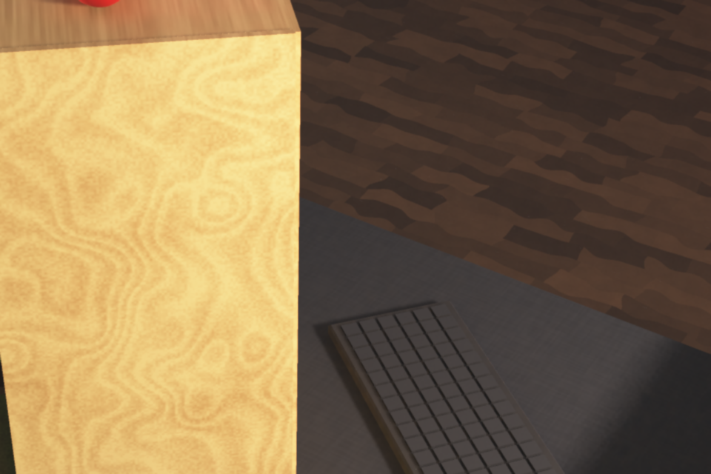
Find the depth of the point at 112,316. Spell it out.
One hundred nine centimetres
Depth to the point at 304,22, please. Spell it out.
Four hundred eight centimetres
Where along the depth axis is the point at 343,184, counting from the camera? Spell it out.
Three hundred forty-seven centimetres
How far are the point at 112,316 and the point at 343,184 from each other? Spell it out.
Two hundred thirty-nine centimetres
Is the point at 55,207 nearer to the camera than the point at 461,395, or the other way round?
The point at 55,207
How far away does the point at 244,272 sit from the point where this was shot? Spell it out.
One hundred nine centimetres
